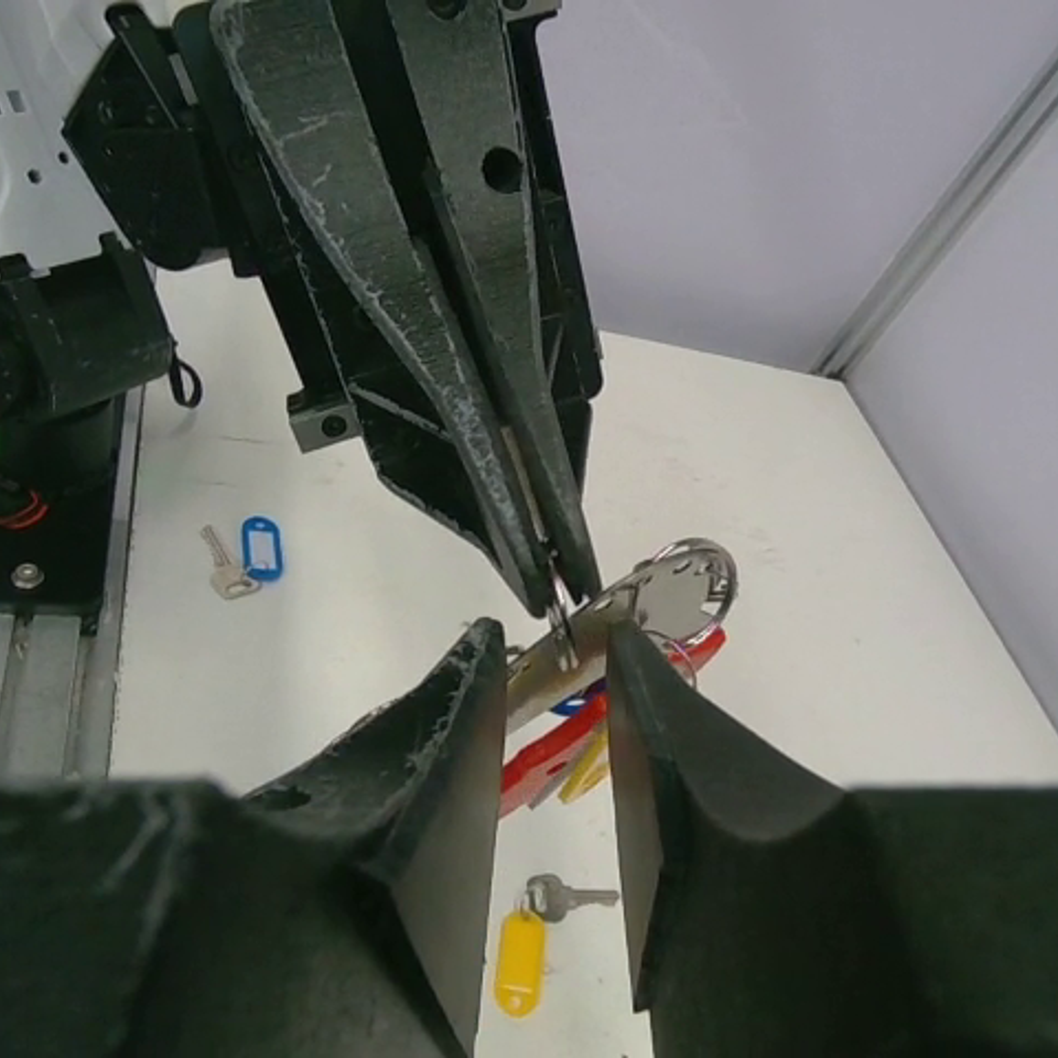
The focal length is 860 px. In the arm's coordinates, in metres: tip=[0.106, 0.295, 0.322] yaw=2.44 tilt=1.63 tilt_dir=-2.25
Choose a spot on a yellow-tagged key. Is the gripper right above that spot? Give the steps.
Yellow-tagged key: pixel (525, 935)
Where the gripper would land: (548, 650)
Offset right in the image ≈ 0.108 m, after correcting for the viewing angle (in raw pixels, the point is left of the landing spot)
Offset up in the image ≈ 0.057 m, after correcting for the viewing angle (in raw pixels, the point is below the landing spot)
Image right, in the arm's axes = (cos(yaw), sin(yaw)) = (cos(2.44), sin(2.44)) = (-0.764, 0.645)
Image up, in the arm's axes = (-sin(yaw), cos(yaw)) = (-0.645, -0.764)
Move = offset right · image right + offset up · image up = 0.108 · (-0.764, 0.645) + 0.057 · (-0.645, -0.764) = (-0.119, 0.026) m
Goal = tip + move = (0.106, 0.295) + (-0.119, 0.026) = (-0.013, 0.321) m
Length of the move = √((-0.119)² + 0.026²) = 0.122 m
Lined up (within 0.02 m)? 0.122 ≥ 0.02, so no
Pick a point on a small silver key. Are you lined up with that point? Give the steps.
Small silver key: pixel (554, 898)
Where the gripper would land: (548, 650)
Offset right in the image ≈ 0.124 m
Offset up in the image ≈ 0.079 m, after correcting for the viewing angle (in raw pixels, the point is below the landing spot)
Image right, in the arm's axes = (cos(yaw), sin(yaw)) = (cos(2.44), sin(2.44)) = (-0.764, 0.645)
Image up, in the arm's axes = (-sin(yaw), cos(yaw)) = (-0.645, -0.764)
Move = offset right · image right + offset up · image up = 0.124 · (-0.764, 0.645) + 0.079 · (-0.645, -0.764) = (-0.146, 0.020) m
Goal = tip + move = (0.106, 0.295) + (-0.146, 0.020) = (-0.040, 0.315) m
Length of the move = √((-0.146)² + 0.020²) = 0.147 m
Lined up (within 0.02 m)? 0.147 ≥ 0.02, so no
